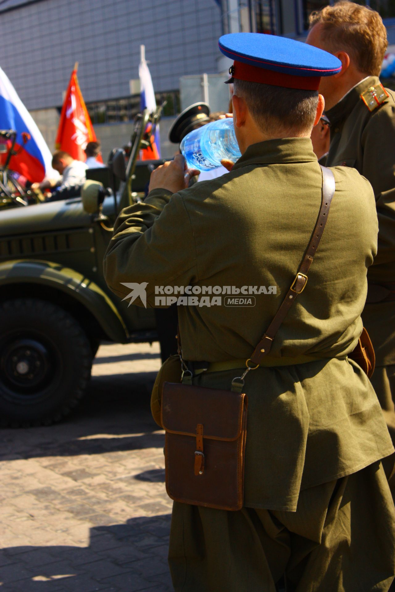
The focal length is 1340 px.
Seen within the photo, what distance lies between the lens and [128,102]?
61281mm

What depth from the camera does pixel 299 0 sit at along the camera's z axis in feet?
107

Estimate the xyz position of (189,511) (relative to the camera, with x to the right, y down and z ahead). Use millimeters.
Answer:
(-25, 638, 3969)

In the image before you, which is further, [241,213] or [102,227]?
[102,227]

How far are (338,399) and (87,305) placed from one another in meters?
6.01

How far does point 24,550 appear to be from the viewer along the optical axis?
20.8 ft

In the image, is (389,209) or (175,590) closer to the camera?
(175,590)

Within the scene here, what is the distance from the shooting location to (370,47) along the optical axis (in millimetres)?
5137

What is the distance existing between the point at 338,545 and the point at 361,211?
3.35ft

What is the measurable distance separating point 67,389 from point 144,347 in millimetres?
6275

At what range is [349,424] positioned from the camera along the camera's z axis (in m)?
3.99

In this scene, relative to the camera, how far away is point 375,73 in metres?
5.25

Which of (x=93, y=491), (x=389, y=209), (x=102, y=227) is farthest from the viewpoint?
(x=102, y=227)

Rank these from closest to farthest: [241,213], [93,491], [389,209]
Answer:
1. [241,213]
2. [389,209]
3. [93,491]

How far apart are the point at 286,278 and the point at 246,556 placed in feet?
2.73

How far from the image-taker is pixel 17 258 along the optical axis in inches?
424

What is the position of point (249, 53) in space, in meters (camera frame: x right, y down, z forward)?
(0.14, -0.64, 3.54)

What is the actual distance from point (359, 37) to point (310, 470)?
1938 millimetres

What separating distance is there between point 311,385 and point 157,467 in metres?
4.83

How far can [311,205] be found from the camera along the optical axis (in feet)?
11.9

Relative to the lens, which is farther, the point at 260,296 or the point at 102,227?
the point at 102,227

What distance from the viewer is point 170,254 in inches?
141

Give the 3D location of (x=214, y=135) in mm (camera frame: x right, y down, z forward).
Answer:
(71, -664, 5539)
